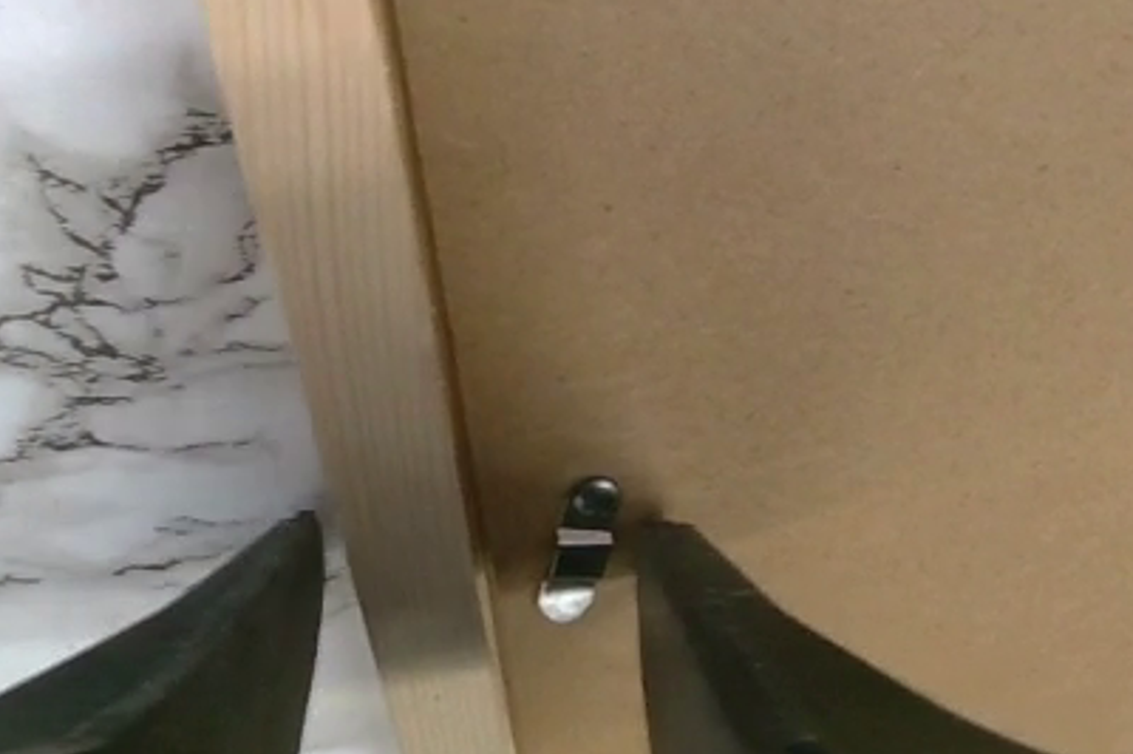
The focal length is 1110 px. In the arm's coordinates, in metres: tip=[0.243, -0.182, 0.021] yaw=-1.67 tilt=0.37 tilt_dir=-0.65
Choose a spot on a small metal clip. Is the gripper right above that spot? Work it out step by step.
Small metal clip: pixel (593, 503)
Where the gripper would land: (487, 550)
Offset right in the image ≈ 0.016 m
Offset up in the image ≈ 0.004 m
Image right, in the arm's axes = (cos(yaw), sin(yaw)) = (cos(-1.67), sin(-1.67)) = (-0.099, -0.995)
Image up, in the arm's axes = (-sin(yaw), cos(yaw)) = (0.995, -0.099)
Move = offset right · image right + offset up · image up = 0.016 · (-0.099, -0.995) + 0.004 · (0.995, -0.099) = (0.002, -0.016) m
Goal = tip + move = (0.243, -0.182) + (0.002, -0.016) = (0.245, -0.198) m
Length of the move = √(0.002² + (-0.016)²) = 0.016 m
Lined up (within 0.02 m)? 0.016 < 0.02, so yes
